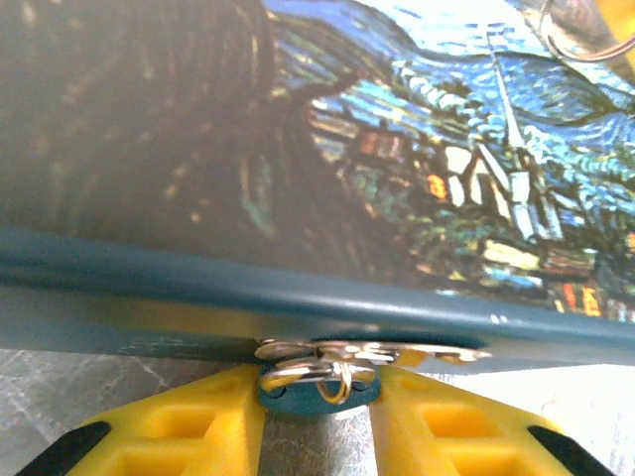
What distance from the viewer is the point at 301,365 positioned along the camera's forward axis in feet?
0.238

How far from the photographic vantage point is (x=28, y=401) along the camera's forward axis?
79 millimetres

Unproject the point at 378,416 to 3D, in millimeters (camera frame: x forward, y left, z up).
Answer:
(82, -14, -38)

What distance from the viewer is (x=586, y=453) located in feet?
0.187

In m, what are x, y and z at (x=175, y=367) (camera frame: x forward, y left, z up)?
(0.092, 0.033, -0.031)

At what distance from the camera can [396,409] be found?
7.0cm

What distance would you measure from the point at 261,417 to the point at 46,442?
0.043 m

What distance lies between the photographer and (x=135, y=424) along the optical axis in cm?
6.4

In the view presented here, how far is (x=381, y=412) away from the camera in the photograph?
0.080m

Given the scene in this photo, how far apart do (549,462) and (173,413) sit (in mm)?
61

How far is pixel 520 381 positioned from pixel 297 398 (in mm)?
96

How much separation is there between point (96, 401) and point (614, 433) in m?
0.176

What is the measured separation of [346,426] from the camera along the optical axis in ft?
0.343

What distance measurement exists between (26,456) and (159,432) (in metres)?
0.032

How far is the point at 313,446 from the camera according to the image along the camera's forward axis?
99 mm

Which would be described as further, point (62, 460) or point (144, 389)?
point (144, 389)

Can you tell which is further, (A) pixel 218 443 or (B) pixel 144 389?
(B) pixel 144 389

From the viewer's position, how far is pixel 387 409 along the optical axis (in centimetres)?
7.5

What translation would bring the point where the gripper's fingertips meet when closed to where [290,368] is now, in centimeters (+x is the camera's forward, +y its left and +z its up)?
(-2.1, 0.5, 1.1)

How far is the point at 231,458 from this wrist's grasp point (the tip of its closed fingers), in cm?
3.7

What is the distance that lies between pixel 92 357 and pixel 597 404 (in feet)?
0.569

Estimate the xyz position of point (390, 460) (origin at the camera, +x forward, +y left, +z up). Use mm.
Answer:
(72, -15, -42)
